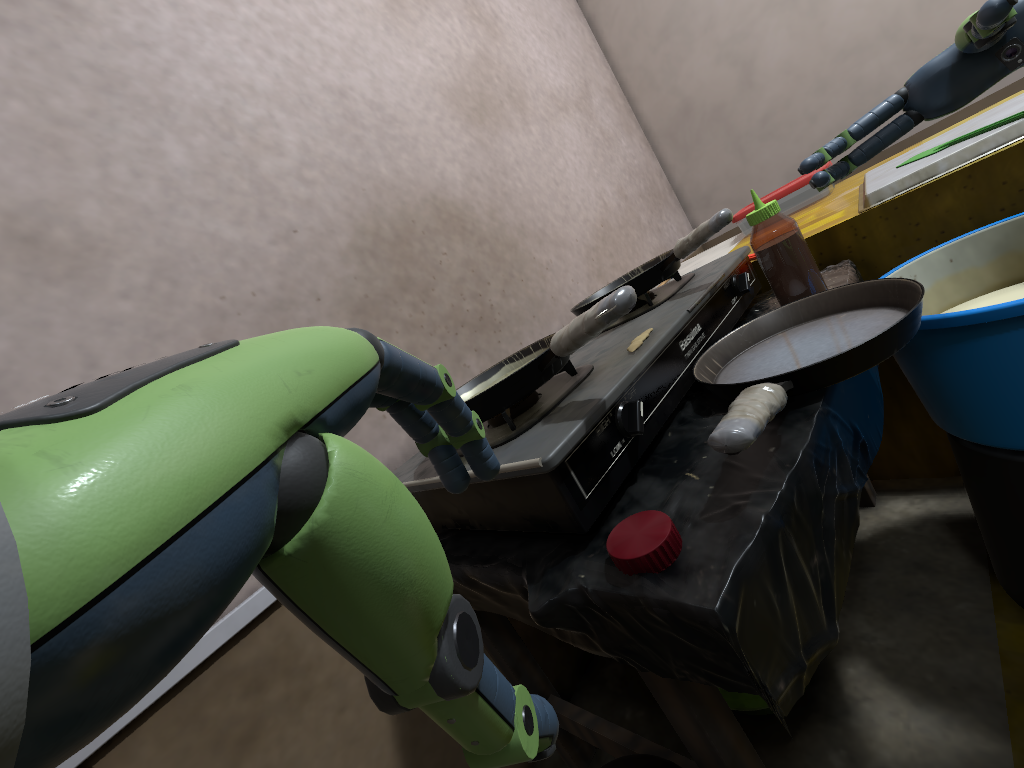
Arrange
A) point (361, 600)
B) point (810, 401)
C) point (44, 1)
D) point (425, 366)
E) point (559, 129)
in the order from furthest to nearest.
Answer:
point (559, 129) > point (44, 1) > point (810, 401) > point (425, 366) > point (361, 600)

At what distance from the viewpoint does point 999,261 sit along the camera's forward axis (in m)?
0.620

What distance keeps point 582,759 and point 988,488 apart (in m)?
0.730

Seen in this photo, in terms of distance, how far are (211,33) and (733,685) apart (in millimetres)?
1170

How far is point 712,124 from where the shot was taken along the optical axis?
5.124ft

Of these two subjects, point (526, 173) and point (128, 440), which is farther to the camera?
point (526, 173)

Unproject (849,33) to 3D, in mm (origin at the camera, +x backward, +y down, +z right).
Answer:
(-1253, -1031, 993)

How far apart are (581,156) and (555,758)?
5.115ft

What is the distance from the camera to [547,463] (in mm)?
387

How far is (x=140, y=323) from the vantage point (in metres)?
0.595

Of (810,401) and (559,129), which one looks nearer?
(810,401)

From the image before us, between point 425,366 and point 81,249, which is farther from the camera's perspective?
point 81,249

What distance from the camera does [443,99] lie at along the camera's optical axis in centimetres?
106.7

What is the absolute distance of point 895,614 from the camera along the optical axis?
0.682 m

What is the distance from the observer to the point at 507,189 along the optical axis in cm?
113.1

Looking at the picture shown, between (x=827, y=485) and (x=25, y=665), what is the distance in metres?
0.463

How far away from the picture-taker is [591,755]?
0.738 m

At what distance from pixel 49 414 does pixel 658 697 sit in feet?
1.748

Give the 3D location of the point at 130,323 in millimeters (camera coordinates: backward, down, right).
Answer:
(-589, -84, -527)

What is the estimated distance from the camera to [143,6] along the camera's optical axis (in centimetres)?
69.8

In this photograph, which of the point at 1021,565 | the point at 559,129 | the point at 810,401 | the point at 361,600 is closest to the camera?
the point at 361,600

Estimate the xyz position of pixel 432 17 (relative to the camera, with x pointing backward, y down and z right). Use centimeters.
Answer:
(-111.7, -96.1, -20.8)

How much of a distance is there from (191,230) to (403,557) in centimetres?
79.8
